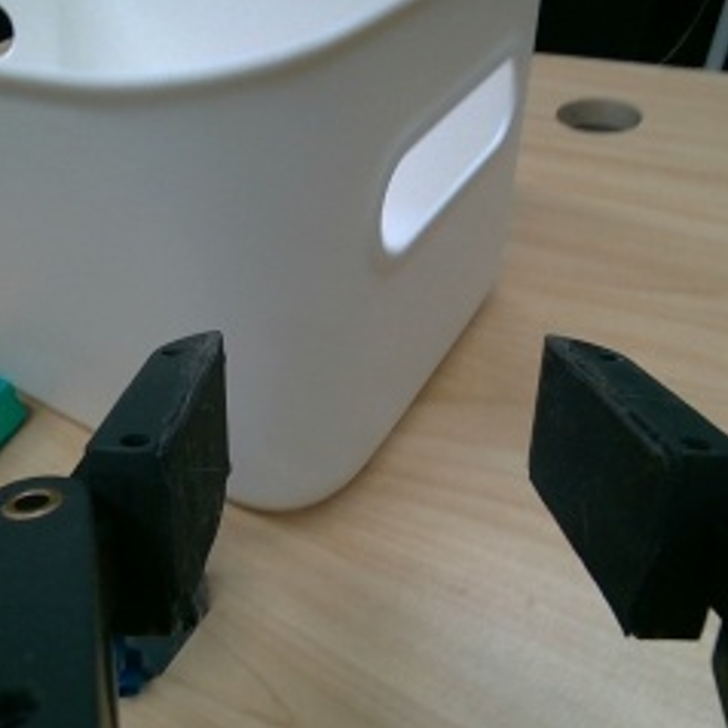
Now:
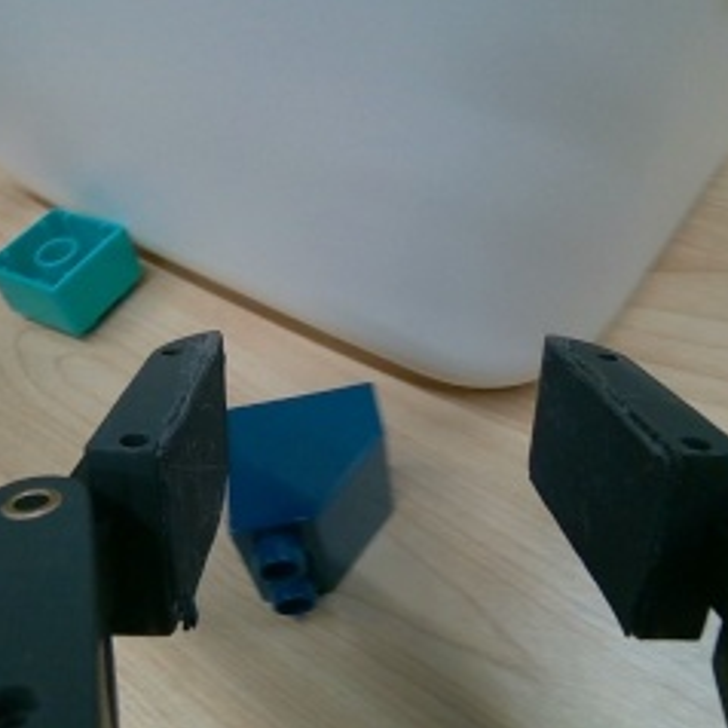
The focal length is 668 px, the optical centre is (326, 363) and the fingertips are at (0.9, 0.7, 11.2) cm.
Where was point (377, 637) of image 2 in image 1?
[190, 710]
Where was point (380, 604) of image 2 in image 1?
[193, 683]
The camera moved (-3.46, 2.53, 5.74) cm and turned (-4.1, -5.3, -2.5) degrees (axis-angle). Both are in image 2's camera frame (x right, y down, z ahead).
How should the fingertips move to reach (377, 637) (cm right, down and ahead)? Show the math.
Same point in image 1: (190, 710)
Lens distortion: small
Corrected for the turn = (190, 710) rotated by (4.1, 5.3, 2.5) degrees = (244, 642)
Parallax in x = 244 - 377 = -133 px
Pixels from centre = 244 - 326 = -82 px
Depth = (focal length * move right - pixels from centre * move ahead) / parallax = (668 * (-3.46) - (-82) * 5.74) / (-133) = (-2311.28 - (-470.68)) / (-133) = -1840.6 / (-133) = 13.8 cm
Right of the camera = (x - centre x) * depth / focal length = (377 - 326) * 13.8 / 668 = 1.1 cm
Down from the camera = (y - centre y) * depth / focal length = (637 - 363) * 13.8 / 668 = 5.7 cm
Offset = (right, down, depth) - fingertips = (1.1, 5.7, 13.8) - (0.9, 0.7, 11.2) = (0.2, 5.0, 2.6) cm
Between the fingers? no
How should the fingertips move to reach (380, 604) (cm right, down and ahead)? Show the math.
Same point in image 1: (193, 683)
Lens distortion: small
Corrected for the turn = (193, 683) rotated by (4.1, 5.3, 2.5) degrees = (247, 618)
Parallax in x = 247 - 380 = -133 px
Pixels from centre = 247 - 326 = -79 px
Depth = (focal length * move right - pixels from centre * move ahead) / parallax = (668 * (-3.46) - (-79) * 5.74) / (-133) = (-2311.28 - (-453.46)) / (-133) = -1857.82 / (-133) = 14.0 cm
Right of the camera = (x - centre x) * depth / focal length = (380 - 326) * 14.0 / 668 = 1.1 cm
Down from the camera = (y - centre y) * depth / focal length = (604 - 363) * 14.0 / 668 = 5.1 cm
Offset = (right, down, depth) - fingertips = (1.1, 5.1, 14.0) - (0.9, 0.7, 11.2) = (0.2, 4.4, 2.8) cm
Between the fingers? no
